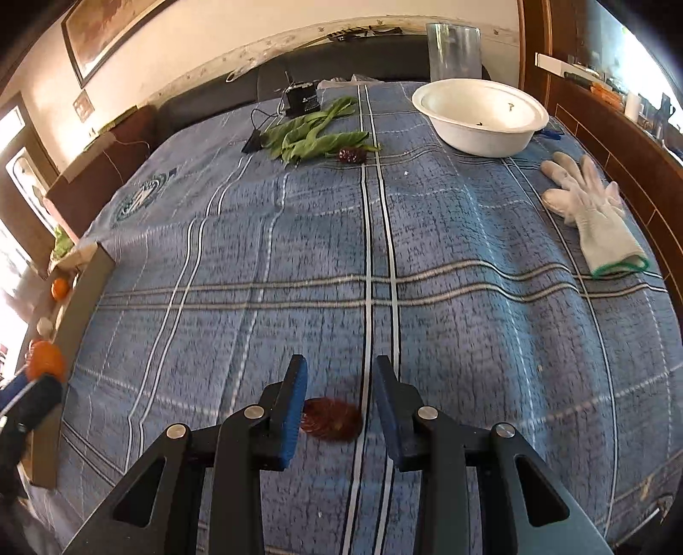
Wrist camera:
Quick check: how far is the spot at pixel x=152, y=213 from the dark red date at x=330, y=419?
Around 349 millimeters, point to point.
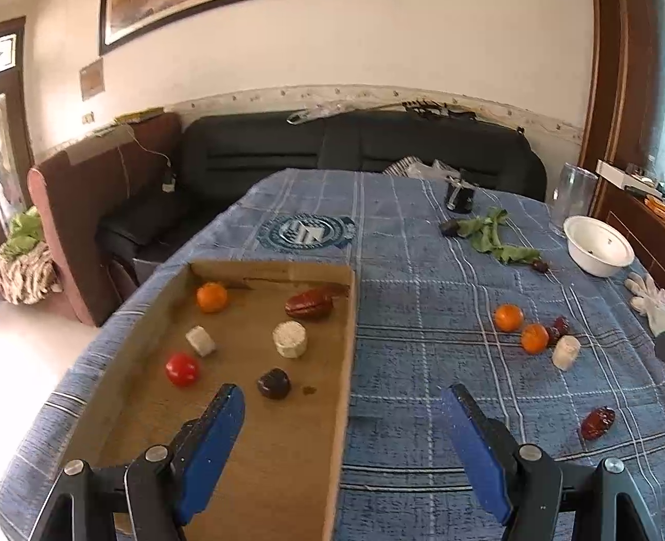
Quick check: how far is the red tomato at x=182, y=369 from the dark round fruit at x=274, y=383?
Around 81 millimeters, point to point.
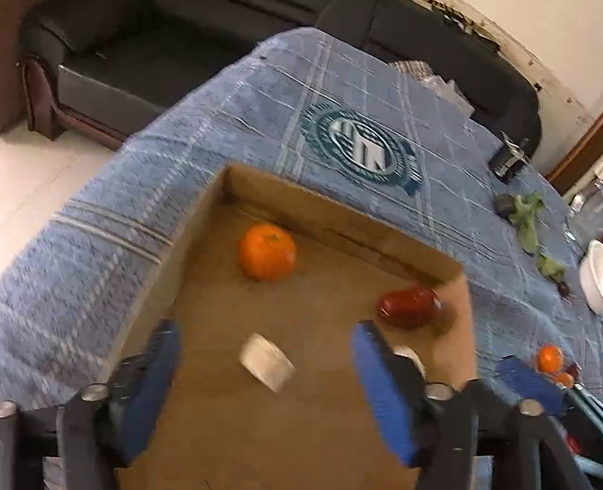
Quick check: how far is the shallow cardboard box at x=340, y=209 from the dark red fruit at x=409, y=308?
Around 84 millimeters, point to point.
